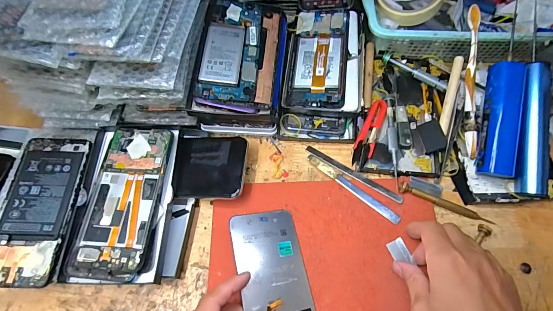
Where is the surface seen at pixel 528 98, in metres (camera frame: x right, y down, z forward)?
(0.285, -0.065, 0.355)

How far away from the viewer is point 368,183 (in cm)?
38.4

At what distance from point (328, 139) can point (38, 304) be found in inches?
14.51

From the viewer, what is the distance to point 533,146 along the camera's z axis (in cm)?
35.1

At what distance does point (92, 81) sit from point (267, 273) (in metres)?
0.266

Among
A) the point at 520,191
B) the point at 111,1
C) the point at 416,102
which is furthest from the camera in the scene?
the point at 416,102

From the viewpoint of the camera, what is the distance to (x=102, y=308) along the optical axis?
0.352 m

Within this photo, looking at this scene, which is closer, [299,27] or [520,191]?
[520,191]

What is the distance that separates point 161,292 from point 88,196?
0.441 feet

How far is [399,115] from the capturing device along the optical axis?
16.00 inches

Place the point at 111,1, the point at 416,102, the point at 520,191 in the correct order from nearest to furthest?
the point at 111,1 < the point at 520,191 < the point at 416,102

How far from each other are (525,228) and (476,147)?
103mm

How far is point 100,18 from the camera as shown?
287 millimetres

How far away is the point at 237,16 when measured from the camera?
412 millimetres

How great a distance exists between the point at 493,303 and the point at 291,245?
18.8 cm

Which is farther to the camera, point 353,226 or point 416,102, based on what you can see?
point 416,102

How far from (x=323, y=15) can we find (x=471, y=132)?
24.6cm

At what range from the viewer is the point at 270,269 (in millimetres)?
338

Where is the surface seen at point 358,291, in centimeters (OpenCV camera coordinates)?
(8.6, 14.1, 33.6)

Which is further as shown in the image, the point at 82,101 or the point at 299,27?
the point at 299,27

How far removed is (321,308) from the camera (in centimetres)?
33.1

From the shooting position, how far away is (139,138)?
386 mm

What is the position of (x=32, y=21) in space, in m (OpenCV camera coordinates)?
(-0.214, -0.117, 0.294)
